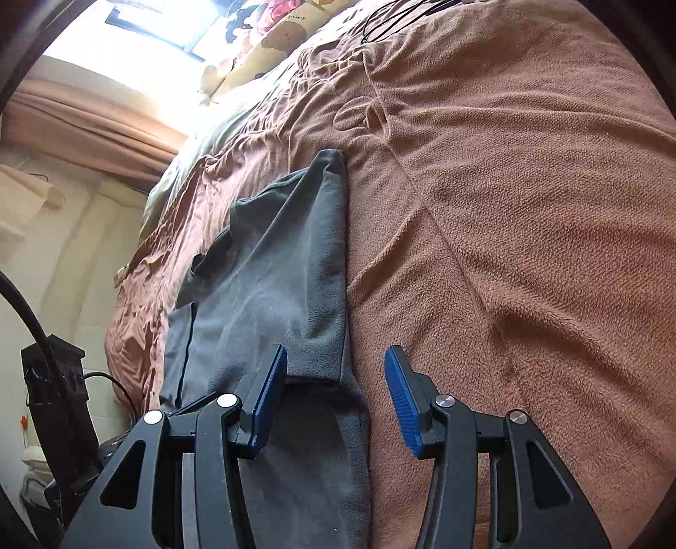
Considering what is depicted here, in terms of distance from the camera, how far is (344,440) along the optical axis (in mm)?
142

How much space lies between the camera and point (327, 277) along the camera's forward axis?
0.19 meters

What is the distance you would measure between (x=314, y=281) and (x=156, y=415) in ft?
0.46

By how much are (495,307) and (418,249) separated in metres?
0.07

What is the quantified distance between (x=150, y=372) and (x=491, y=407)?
831 millimetres

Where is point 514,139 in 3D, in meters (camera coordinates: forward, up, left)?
(0.131, 0.100, -0.120)

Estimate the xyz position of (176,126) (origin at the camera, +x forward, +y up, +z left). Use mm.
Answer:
(1196, 973, 983)

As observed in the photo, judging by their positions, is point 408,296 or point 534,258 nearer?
point 534,258

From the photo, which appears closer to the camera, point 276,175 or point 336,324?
point 336,324

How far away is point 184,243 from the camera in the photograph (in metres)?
0.62

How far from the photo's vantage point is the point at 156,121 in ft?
3.66

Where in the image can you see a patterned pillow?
(270, 37)

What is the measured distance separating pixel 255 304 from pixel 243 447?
182mm

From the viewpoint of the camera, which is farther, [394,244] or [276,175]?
[276,175]

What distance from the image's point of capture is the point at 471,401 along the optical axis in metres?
0.11

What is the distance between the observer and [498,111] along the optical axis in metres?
0.14

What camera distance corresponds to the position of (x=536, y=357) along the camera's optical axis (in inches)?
3.60

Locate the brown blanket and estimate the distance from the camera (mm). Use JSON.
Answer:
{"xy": [528, 253], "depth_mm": 108}

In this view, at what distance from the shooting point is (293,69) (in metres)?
0.67
